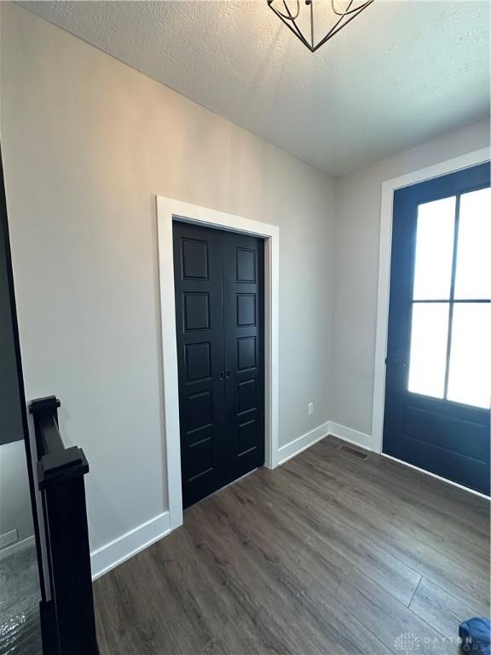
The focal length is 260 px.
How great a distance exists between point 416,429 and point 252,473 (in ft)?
4.81

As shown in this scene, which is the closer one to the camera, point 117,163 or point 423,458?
point 117,163

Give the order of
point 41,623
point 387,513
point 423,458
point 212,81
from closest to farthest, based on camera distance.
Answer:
1. point 41,623
2. point 212,81
3. point 387,513
4. point 423,458

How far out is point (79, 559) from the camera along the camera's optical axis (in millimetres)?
683

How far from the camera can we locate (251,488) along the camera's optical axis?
2.05 metres

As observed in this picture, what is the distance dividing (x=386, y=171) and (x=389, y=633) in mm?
3047

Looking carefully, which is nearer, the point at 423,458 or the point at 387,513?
the point at 387,513

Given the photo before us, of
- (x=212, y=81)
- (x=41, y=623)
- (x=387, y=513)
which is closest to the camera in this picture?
(x=41, y=623)

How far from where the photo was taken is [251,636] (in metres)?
1.14

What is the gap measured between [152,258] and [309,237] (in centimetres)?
156

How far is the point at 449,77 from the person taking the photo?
146 centimetres

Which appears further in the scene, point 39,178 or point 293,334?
point 293,334

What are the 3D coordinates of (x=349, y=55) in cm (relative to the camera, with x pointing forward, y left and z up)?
(133, -53, 140)

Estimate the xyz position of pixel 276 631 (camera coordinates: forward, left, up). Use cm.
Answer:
(116, -14, -136)

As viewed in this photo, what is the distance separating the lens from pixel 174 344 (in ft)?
5.30

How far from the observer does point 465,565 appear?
1.44 m

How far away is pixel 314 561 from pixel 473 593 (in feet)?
2.52

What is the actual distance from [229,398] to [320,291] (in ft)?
4.67

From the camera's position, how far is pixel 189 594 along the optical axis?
51.6 inches

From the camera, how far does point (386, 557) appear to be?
1496mm

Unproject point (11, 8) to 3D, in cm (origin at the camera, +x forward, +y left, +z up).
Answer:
(106, 96, 130)

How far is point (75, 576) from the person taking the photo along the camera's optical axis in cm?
68

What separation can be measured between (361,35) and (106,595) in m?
3.01
